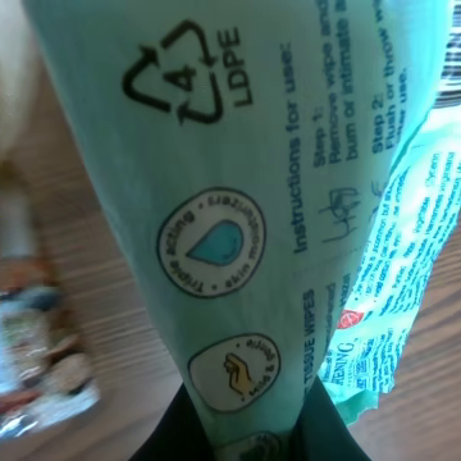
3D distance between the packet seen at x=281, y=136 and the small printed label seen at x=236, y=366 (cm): 3.5
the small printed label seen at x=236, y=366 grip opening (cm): 1.4
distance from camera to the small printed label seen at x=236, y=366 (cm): 6.3
